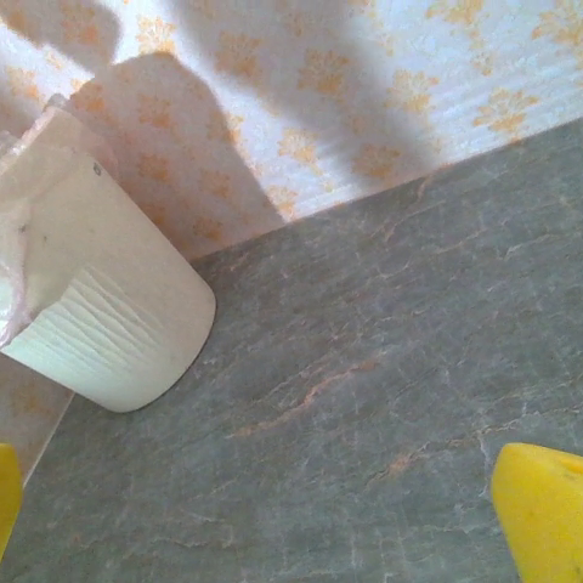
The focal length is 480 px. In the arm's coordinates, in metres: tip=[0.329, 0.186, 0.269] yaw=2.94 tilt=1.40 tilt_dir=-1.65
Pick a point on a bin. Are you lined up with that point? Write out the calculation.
Bin: pixel (106, 316)
Where the gripper would land if lowered vertically: below the image
Gap right in the image ≈ -0.280 m
Gap up in the image ≈ 0.334 m
Image right, in the arm's axes = (cos(yaw), sin(yaw)) = (cos(2.94), sin(2.94)) = (-0.980, 0.200)
Image up, in the arm's axes = (-sin(yaw), cos(yaw)) = (-0.200, -0.980)
Move = gap right · image right + gap up · image up = -0.280 · (-0.980, 0.200) + 0.334 · (-0.200, -0.980) = (0.208, -0.383) m
Target = tip + move = (0.329, 0.186) + (0.208, -0.383) = (0.537, -0.197) m
Distance to move = √(0.208² + (-0.383)²) = 0.436 m
Lined up (within 0.02 m)? 0.436 ≥ 0.02, so no
